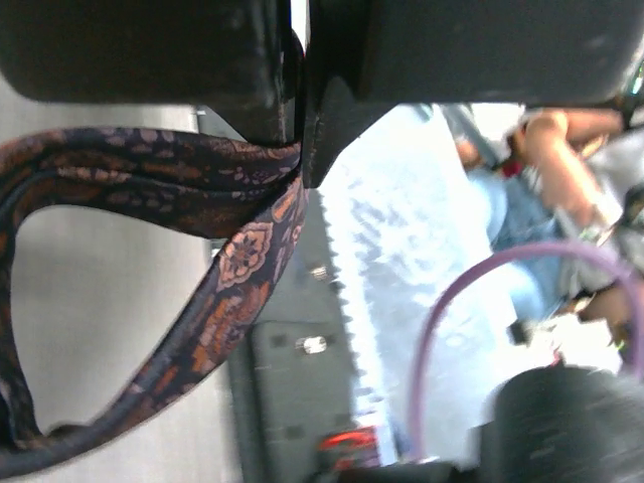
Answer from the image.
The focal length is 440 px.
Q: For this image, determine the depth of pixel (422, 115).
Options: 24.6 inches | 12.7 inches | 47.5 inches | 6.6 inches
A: 24.6 inches
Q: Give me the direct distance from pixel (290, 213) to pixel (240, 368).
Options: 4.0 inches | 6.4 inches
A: 4.0 inches
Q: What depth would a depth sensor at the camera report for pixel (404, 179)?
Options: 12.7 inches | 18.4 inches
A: 18.4 inches
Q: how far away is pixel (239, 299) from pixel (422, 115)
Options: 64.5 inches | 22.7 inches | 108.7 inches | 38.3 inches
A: 22.7 inches
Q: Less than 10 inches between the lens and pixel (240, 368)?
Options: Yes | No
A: Yes
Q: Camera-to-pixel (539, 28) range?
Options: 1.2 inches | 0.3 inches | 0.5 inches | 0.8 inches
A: 1.2 inches
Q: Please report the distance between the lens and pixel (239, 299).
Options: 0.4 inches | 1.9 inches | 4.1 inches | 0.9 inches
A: 4.1 inches
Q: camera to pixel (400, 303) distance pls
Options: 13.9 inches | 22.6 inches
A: 13.9 inches
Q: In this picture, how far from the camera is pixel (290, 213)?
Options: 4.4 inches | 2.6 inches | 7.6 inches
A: 4.4 inches
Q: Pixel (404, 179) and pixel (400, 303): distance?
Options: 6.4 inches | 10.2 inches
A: 6.4 inches
